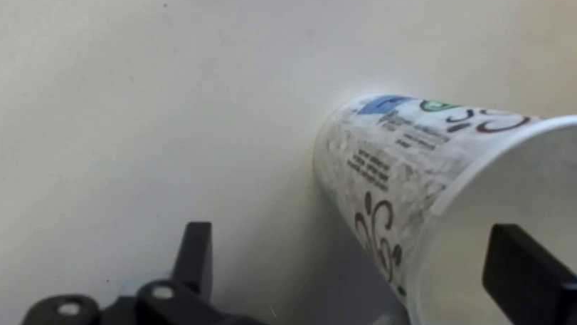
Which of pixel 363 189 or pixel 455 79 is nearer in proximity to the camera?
pixel 363 189

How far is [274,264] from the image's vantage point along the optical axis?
276 millimetres

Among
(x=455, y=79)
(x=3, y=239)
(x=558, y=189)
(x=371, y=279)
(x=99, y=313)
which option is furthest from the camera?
(x=371, y=279)

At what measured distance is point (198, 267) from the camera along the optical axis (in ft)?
0.42

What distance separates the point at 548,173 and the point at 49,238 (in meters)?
0.21

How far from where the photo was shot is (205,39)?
0.743 ft

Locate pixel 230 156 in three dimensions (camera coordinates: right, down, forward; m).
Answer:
(-0.028, -0.003, 0.247)

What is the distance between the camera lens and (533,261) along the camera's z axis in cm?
13.8

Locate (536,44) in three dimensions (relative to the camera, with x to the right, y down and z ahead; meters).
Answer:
(0.130, -0.061, 0.289)

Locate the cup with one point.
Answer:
(453, 210)

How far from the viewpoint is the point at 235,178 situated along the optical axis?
25.2 cm

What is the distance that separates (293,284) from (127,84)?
0.14 meters

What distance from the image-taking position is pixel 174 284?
117 millimetres

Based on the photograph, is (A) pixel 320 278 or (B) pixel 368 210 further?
(A) pixel 320 278

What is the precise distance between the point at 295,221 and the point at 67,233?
112 millimetres

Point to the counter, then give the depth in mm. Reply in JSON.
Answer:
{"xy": [41, 74], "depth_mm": 207}

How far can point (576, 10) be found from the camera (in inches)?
11.43

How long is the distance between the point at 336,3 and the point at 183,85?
0.08 metres

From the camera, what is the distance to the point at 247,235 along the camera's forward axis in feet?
0.87
